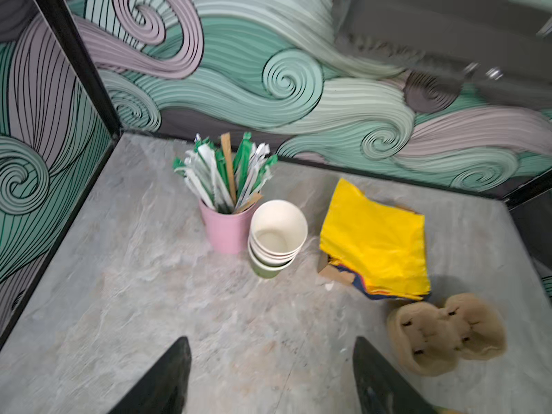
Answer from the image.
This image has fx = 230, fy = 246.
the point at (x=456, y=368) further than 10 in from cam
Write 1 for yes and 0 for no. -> 1
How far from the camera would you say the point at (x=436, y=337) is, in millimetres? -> It's about 446 mm away.
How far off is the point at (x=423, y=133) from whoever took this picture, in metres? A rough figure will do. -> 0.61 m from the camera.
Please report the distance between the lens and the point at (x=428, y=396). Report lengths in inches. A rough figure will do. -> Roughly 17 in from the viewpoint.
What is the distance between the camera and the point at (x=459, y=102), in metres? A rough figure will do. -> 0.54 m, roughly.
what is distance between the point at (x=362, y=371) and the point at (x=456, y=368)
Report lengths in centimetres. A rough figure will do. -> About 56 cm, straight-line.
